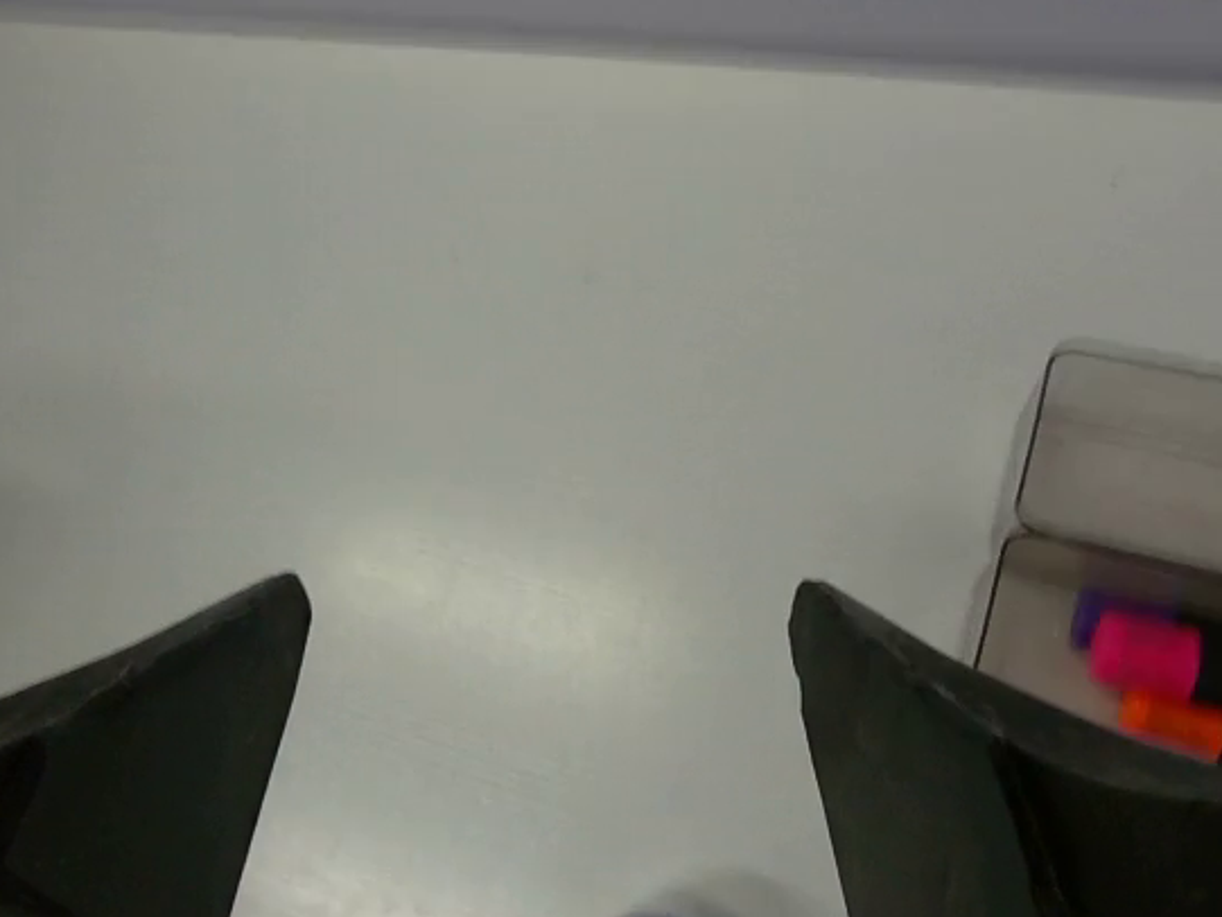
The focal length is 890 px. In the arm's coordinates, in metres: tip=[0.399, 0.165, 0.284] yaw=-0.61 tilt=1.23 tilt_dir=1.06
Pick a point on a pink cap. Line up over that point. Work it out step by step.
Pink cap: pixel (1137, 651)
Spot straight below the gripper: (730, 727)
Gap right in the picture ≈ 0.156 m
Gap up in the picture ≈ 0.023 m
Picture right, in the arm's axes = (cos(yaw), sin(yaw)) = (cos(-0.61), sin(-0.61)) = (0.820, -0.573)
Picture up, in the arm's axes = (-sin(yaw), cos(yaw)) = (0.573, 0.820)
Move = gap right × picture right + gap up × picture up = 0.156 × (0.820, -0.573) + 0.023 × (0.573, 0.820) = (0.141, -0.071) m
New position = tip + move = (0.399, 0.165) + (0.141, -0.071) = (0.540, 0.094) m
Length of the move = √(0.141² + (-0.071)²) = 0.158 m
Lined up before moving (within 0.02 m)? 0.158 ≥ 0.02, so no
